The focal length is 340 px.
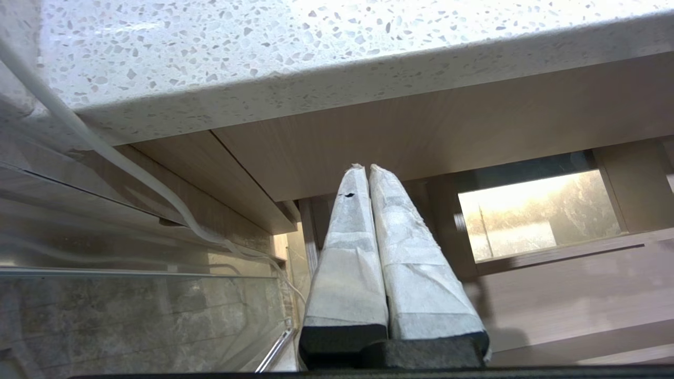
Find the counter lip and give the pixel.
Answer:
[315,100]

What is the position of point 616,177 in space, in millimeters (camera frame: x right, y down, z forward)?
(555, -34, 653)

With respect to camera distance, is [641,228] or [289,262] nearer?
[641,228]

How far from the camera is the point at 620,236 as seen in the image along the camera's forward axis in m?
0.66

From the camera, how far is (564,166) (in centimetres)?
70.4

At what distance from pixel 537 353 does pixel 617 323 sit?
0.562ft

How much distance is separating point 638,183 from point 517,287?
0.29 metres

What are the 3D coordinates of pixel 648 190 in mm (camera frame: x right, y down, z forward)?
(568, -8, 600)

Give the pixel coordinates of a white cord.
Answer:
[136, 170]

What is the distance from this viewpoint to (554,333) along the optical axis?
0.62 metres

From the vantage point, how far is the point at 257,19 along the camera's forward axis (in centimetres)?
18.8

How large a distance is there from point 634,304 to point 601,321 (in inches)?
2.96

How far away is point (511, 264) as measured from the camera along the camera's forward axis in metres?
0.64

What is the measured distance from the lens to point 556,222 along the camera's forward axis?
0.68 metres

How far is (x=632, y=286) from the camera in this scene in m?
0.64

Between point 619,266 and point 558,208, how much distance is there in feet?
0.48

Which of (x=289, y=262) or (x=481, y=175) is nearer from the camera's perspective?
(x=481, y=175)

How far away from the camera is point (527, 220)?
0.70 m
